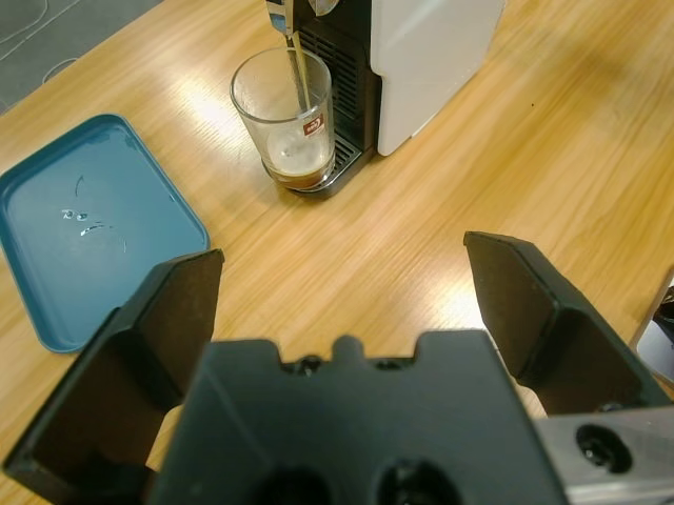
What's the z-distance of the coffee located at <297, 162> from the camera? Roughly 0.263 m
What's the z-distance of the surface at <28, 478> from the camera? Roughly 0.049 m
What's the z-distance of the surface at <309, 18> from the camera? Roughly 0.201 m
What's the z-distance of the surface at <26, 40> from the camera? Roughly 1.600 m
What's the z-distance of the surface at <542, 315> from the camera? Roughly 0.077 m
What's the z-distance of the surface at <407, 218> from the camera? Roughly 0.303 m
